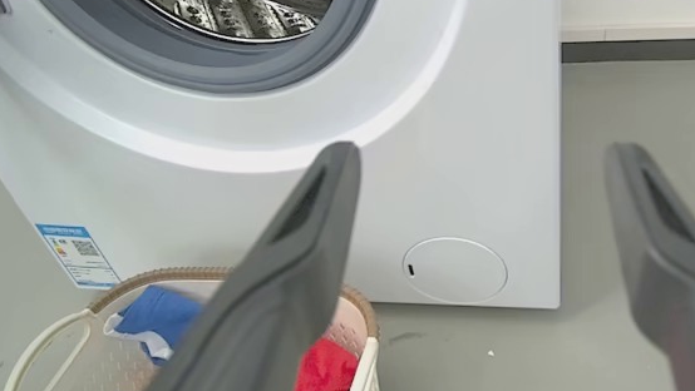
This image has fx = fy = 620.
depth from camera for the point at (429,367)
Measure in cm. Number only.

70

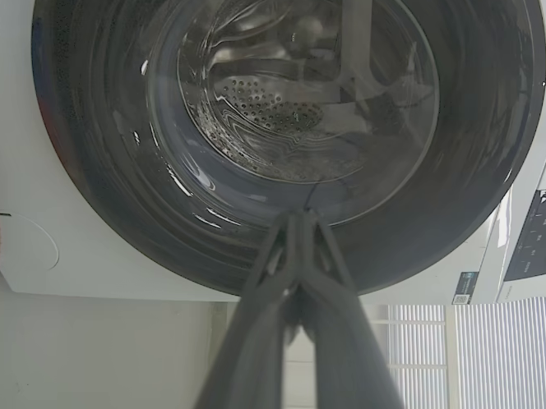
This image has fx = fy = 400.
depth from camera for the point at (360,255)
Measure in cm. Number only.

50

